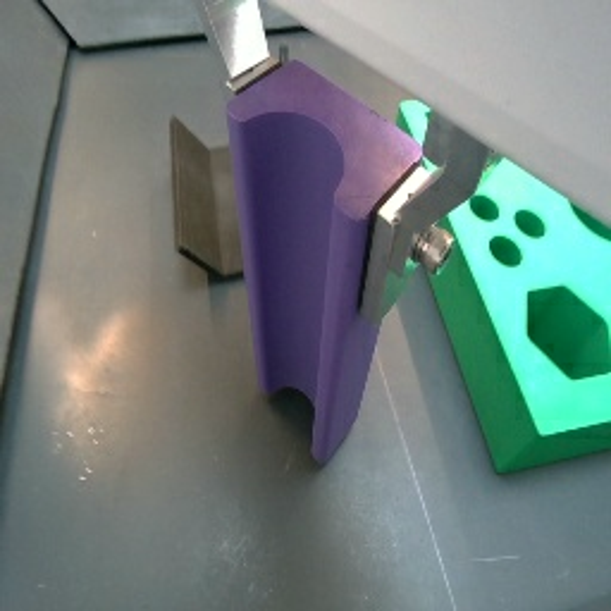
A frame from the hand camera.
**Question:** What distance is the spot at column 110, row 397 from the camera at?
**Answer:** 246 millimeters.

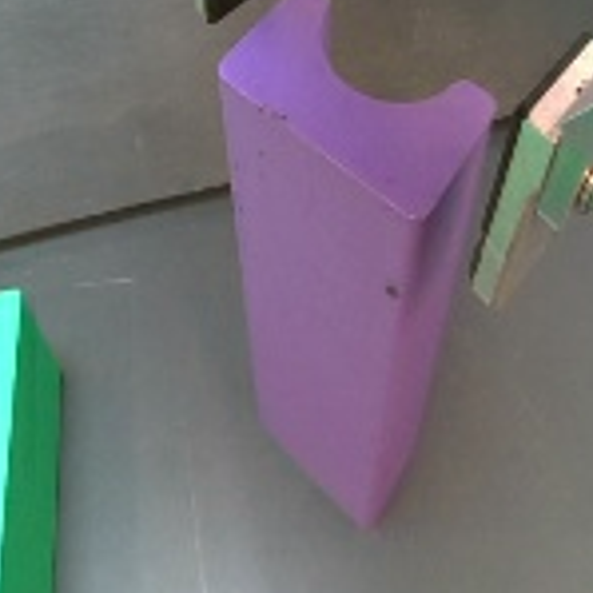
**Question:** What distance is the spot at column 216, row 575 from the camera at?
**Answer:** 248 millimeters.

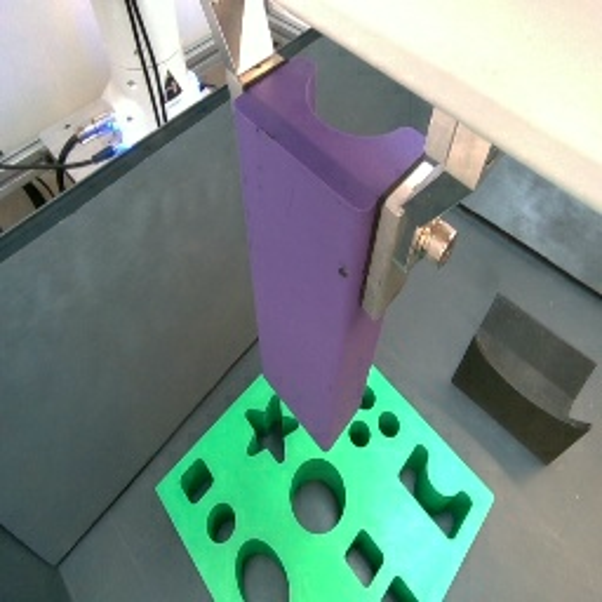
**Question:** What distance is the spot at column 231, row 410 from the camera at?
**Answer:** 387 millimeters.

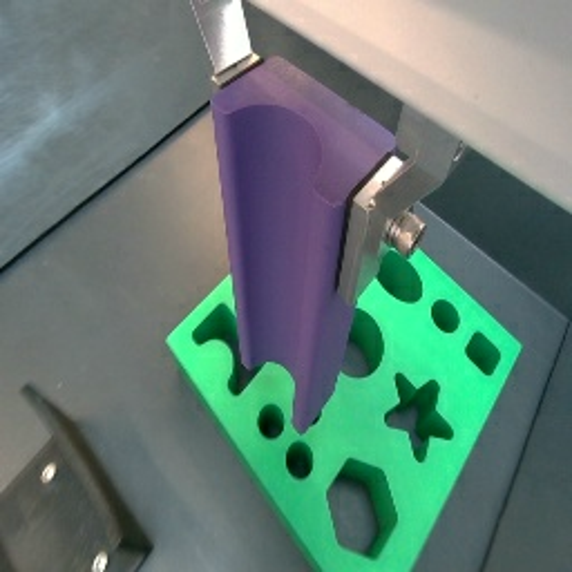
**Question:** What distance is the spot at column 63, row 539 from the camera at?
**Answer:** 279 millimeters.

